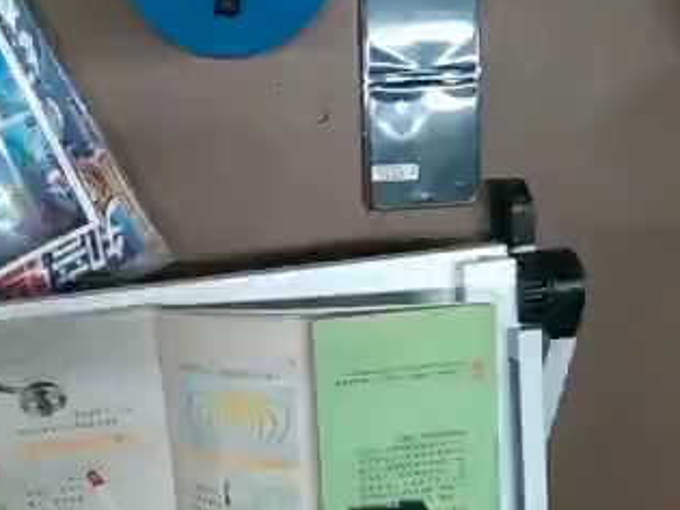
What distance separates the book @ (169, 491) from the camera, in cm? Answer in JSON.
Answer:
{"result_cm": 44.4}
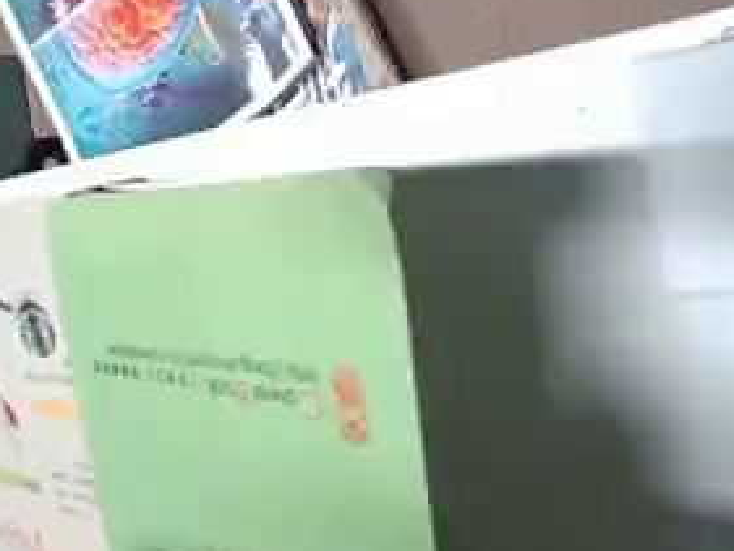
What distance separates the green leaf @ (249, 476) from the camera, in cm? Answer in JSON.
Answer:
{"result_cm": 15.7}
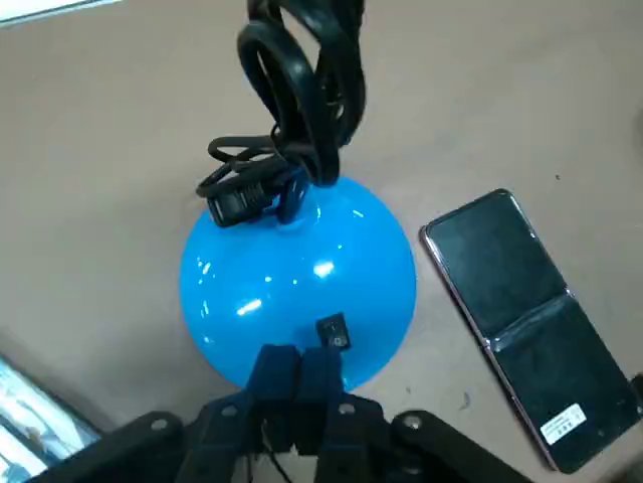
What distance separates point (532, 327) from the camera, in cm? Answer in JSON.
Answer:
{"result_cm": 24.5}
